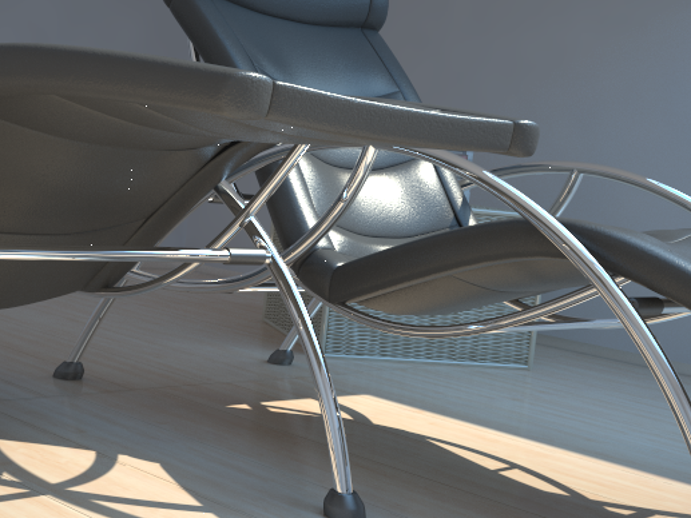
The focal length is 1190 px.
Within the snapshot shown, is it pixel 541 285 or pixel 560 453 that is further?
pixel 560 453

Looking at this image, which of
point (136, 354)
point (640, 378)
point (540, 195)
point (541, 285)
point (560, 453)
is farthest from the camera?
point (540, 195)

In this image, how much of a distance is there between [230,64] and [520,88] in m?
2.27

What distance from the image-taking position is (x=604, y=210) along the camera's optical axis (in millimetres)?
4450

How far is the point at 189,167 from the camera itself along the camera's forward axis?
2104mm

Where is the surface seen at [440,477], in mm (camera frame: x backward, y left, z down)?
(-2402, -189, 438)

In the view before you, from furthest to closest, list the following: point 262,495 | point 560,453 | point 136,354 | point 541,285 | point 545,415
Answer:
point 136,354, point 545,415, point 560,453, point 541,285, point 262,495

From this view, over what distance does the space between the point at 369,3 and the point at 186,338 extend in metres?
1.26

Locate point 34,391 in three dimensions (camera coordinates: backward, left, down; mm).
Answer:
(-2745, 730, 312)

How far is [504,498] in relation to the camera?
7.54ft

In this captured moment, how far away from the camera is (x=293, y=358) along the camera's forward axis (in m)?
3.51

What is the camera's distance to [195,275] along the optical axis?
5.75 meters

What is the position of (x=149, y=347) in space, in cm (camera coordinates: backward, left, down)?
(-353, 59, 27)

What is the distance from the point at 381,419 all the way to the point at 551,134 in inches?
80.5

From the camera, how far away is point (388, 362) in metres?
3.77

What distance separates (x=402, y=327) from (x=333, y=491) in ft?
1.32

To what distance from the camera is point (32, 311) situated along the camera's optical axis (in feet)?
13.1

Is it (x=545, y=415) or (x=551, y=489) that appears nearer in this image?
(x=551, y=489)

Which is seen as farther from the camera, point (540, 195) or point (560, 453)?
point (540, 195)

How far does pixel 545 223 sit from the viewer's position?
6.66ft

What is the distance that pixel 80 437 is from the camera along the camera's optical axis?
7.80ft

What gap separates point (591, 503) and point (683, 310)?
469 mm

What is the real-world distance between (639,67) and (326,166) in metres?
2.02
